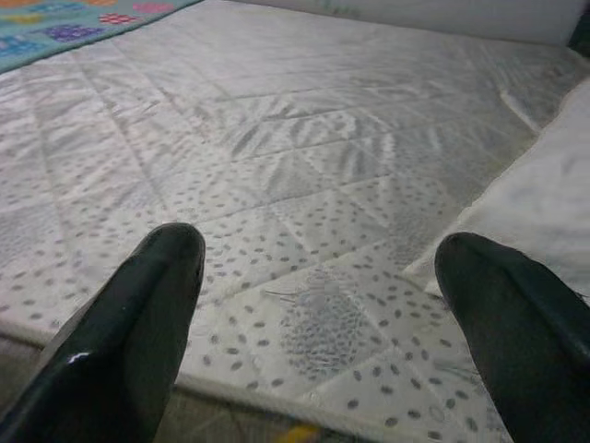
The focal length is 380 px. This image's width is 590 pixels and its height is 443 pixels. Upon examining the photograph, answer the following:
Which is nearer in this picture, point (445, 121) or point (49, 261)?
point (49, 261)

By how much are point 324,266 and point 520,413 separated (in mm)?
287

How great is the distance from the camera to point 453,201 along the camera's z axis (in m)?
0.470

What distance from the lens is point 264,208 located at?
1.372ft

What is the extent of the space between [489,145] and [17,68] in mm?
831

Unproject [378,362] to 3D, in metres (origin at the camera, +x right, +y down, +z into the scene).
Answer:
(0.060, 0.107, 0.284)

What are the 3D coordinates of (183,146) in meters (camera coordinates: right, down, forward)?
(-0.154, -0.101, 0.506)

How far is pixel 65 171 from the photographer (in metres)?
0.439

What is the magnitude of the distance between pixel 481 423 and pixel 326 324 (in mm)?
126

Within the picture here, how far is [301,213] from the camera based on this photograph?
1.366ft

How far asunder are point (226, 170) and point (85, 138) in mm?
205

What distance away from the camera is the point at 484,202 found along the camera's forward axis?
0.323 metres

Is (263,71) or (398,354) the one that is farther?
(263,71)

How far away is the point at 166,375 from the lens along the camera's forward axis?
7.8 cm

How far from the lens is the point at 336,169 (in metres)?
0.500

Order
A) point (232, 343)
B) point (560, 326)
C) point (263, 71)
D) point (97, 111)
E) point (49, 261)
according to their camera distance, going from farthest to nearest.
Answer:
point (263, 71) > point (97, 111) > point (49, 261) > point (232, 343) > point (560, 326)

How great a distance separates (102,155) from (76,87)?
0.254 m

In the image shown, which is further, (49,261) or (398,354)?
(49,261)

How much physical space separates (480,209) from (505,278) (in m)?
0.272

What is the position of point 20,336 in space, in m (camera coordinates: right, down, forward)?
(-0.204, 0.084, 0.276)

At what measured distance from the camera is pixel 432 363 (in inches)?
11.35

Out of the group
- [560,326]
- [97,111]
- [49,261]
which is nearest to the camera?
[560,326]

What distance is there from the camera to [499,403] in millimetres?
77
